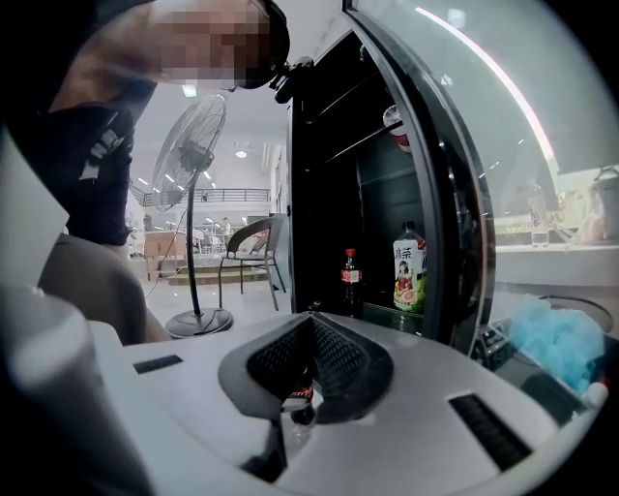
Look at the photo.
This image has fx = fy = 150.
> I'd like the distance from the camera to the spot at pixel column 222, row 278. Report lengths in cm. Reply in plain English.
It's about 185.3 cm away.
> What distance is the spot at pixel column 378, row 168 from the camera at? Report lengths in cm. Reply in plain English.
I'd say 50.2 cm.
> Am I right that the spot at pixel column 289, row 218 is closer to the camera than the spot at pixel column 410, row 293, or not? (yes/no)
No
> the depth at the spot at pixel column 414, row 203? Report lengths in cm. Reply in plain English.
40.3 cm from the camera.
